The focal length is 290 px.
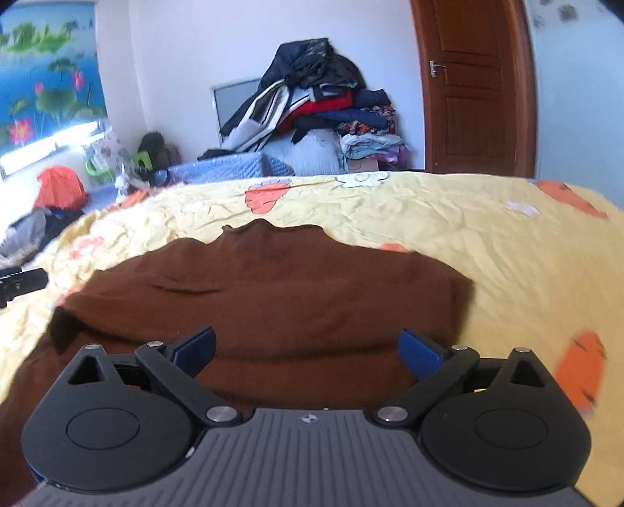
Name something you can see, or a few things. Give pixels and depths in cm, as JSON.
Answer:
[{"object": "yellow bedsheet", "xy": [487, 241], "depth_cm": 29.2}]

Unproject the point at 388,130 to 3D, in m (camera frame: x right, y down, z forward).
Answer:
(0.539, -0.938, 1.883)

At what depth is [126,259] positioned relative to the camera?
37.1cm

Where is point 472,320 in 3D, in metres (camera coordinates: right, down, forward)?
(0.125, 0.046, 0.201)

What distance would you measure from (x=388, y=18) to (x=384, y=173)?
2.10 meters

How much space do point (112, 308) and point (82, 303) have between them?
0.221 feet

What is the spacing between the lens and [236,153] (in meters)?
1.90

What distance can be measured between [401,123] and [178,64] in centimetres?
208.6

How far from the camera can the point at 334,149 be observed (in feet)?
6.12

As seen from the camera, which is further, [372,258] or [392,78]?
[392,78]

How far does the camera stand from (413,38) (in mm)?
1698

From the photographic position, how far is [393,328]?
0.20 meters

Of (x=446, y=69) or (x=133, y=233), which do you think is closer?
(x=133, y=233)

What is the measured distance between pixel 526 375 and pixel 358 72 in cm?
231.8

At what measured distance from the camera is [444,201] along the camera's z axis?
1.319 ft

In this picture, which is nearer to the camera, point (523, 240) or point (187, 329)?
point (187, 329)

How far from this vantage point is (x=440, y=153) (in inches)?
83.35

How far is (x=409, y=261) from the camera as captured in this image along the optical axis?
270mm
